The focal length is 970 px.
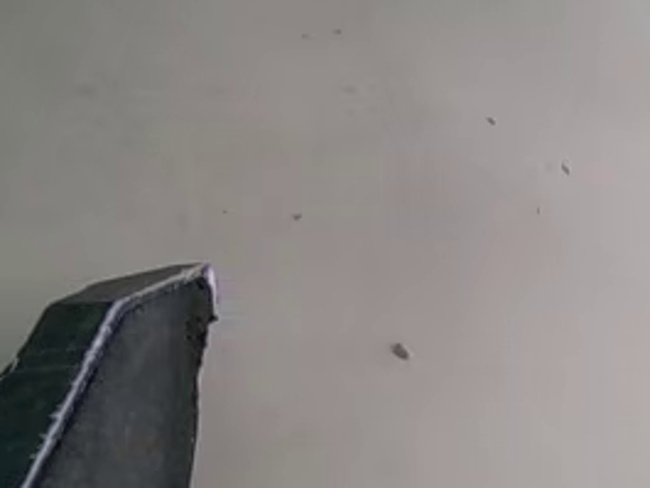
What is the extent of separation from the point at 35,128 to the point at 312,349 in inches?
1.73

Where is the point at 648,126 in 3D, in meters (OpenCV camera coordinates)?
(0.080, -0.029, 0.233)

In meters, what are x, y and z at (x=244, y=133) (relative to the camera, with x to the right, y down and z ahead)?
(-0.011, -0.016, 0.140)

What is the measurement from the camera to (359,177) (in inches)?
6.03

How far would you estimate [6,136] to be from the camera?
11.6cm

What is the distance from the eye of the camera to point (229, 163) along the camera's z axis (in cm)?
13.6

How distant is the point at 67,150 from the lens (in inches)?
4.73

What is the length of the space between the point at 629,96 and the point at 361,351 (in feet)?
0.42

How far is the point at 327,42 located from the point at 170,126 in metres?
0.04

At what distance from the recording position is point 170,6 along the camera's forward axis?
0.14 metres

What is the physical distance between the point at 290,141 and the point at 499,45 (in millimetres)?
73

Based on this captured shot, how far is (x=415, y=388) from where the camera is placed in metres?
0.14

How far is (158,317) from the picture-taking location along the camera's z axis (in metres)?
0.09

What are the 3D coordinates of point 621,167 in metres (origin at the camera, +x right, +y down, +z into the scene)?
(0.067, -0.017, 0.214)

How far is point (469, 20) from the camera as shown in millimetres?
196

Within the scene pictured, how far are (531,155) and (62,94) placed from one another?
9.9 centimetres

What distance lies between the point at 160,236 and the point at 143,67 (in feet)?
0.08

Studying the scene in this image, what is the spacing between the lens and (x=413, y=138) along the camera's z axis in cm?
16.7
